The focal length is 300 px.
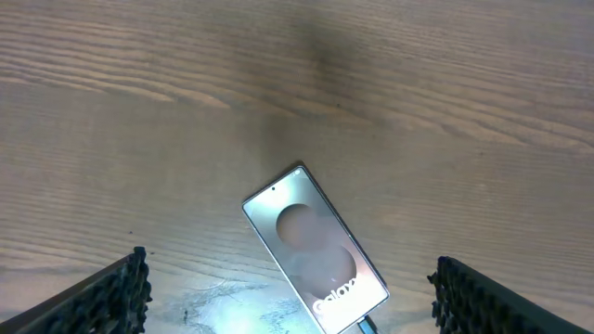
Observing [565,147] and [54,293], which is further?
[565,147]

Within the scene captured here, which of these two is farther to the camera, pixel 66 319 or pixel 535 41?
pixel 535 41

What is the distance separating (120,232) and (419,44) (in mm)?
395

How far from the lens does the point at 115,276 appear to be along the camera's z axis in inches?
3.12

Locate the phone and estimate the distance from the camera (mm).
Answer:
(315, 250), 307 mm

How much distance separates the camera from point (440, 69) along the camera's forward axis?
358 millimetres

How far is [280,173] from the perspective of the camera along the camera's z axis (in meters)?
0.33

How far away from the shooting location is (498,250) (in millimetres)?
328

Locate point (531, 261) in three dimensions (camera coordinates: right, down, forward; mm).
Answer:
(256, 103, 329)

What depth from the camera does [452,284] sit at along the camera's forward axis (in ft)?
0.29

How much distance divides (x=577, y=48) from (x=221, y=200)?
471 mm

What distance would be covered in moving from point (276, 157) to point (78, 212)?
21.2 centimetres

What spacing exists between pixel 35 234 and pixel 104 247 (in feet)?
0.23

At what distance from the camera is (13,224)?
30.3 cm

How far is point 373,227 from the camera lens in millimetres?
324

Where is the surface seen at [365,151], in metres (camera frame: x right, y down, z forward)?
(0.073, -0.018, 0.336)

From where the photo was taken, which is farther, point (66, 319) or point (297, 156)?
point (297, 156)

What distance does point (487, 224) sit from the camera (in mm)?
332
